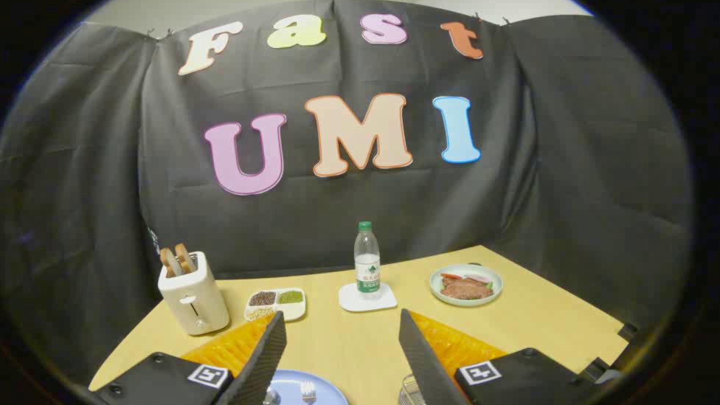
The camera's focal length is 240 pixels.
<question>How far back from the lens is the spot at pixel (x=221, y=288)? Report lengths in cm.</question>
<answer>The spot at pixel (x=221, y=288) appears at a camera distance of 64.9 centimetres.</answer>
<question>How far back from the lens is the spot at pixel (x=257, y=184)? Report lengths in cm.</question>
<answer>The spot at pixel (x=257, y=184) appears at a camera distance of 74.0 centimetres.</answer>
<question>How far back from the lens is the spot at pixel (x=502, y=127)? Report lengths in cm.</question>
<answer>The spot at pixel (x=502, y=127) appears at a camera distance of 82.6 centimetres.</answer>
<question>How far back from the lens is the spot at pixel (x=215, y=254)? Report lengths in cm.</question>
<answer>The spot at pixel (x=215, y=254) appears at a camera distance of 73.9 centimetres.</answer>
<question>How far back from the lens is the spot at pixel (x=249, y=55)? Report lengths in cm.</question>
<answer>The spot at pixel (x=249, y=55) appears at a camera distance of 67.3 centimetres.</answer>
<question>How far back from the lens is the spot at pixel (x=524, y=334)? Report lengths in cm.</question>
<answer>The spot at pixel (x=524, y=334) appears at a camera distance of 33.0 centimetres.</answer>
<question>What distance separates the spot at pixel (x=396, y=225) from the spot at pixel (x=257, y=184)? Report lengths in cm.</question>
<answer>The spot at pixel (x=396, y=225) and the spot at pixel (x=257, y=184) are 49.5 centimetres apart.</answer>
